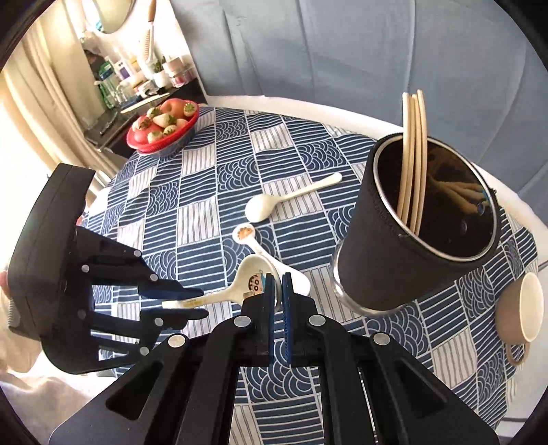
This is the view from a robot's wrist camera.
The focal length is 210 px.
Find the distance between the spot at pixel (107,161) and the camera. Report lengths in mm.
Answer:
approx. 781 millimeters
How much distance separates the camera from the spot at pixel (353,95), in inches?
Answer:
approx. 13.7 inches
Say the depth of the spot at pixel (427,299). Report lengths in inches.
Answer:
approx. 7.9 inches
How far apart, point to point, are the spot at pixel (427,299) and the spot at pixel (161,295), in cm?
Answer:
approx. 29.3 centimeters
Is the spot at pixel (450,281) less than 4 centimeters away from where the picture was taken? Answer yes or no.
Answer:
no
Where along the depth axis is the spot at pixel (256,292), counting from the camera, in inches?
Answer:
approx. 5.5 inches
